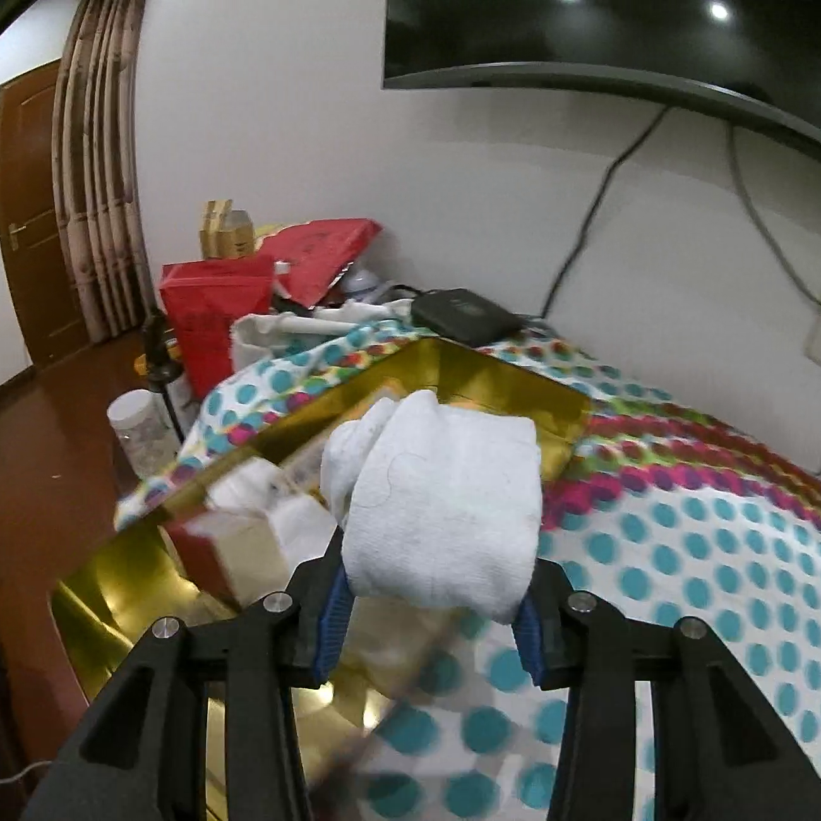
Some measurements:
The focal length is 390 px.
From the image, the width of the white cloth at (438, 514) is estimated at 6.0 cm.
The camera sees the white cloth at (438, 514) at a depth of 9.1 cm.
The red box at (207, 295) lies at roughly 38.0 cm from the camera.
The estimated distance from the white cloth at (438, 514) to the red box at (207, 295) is 42.7 cm.
